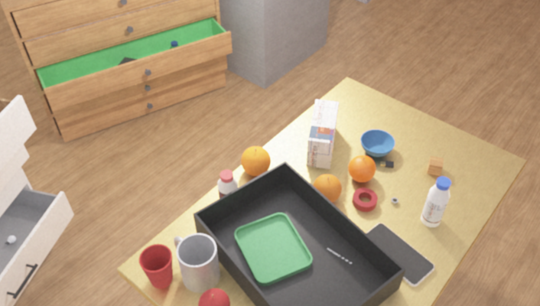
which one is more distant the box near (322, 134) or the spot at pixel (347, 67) the spot at pixel (347, 67)
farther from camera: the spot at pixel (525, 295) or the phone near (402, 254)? the spot at pixel (525, 295)
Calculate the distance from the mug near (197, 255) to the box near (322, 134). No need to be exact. around 42 cm
